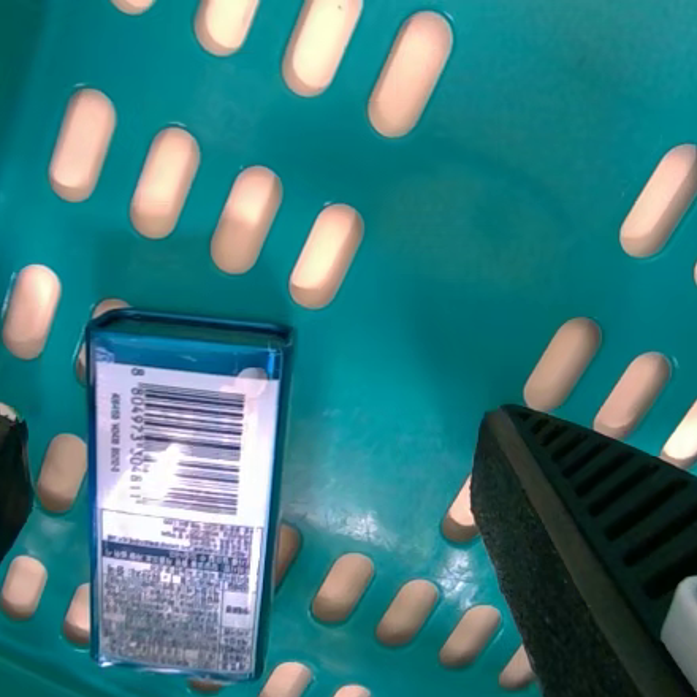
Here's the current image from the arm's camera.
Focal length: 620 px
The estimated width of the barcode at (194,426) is 2 centimetres.
